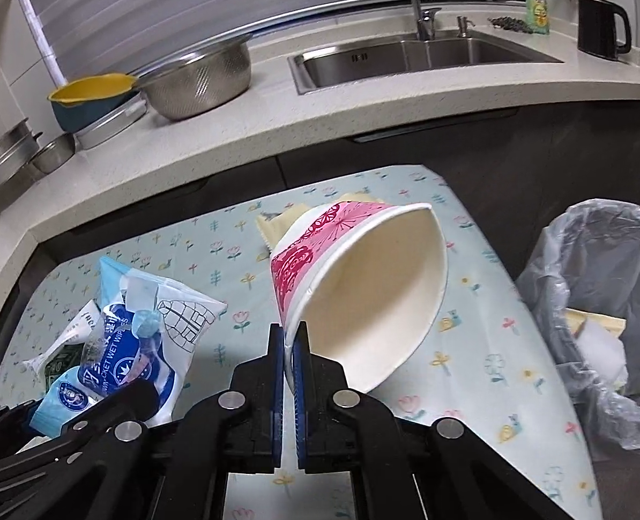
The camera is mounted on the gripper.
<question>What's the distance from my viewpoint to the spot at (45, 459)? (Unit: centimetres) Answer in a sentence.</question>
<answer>The spot at (45, 459) is at a depth of 6 cm.</answer>
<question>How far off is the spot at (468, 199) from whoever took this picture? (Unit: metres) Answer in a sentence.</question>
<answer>The spot at (468, 199) is at a depth of 0.56 m.</answer>
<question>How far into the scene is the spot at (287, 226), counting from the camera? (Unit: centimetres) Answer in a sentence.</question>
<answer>The spot at (287, 226) appears at a camera distance of 28 cm.</answer>
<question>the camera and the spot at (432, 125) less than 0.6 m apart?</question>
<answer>yes</answer>
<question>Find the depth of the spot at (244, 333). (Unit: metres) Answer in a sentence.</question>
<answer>From where the picture was taken, the spot at (244, 333) is about 0.28 m away.</answer>
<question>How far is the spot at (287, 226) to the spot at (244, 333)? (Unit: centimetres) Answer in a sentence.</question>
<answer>The actual distance between the spot at (287, 226) and the spot at (244, 333) is close to 10 cm.</answer>
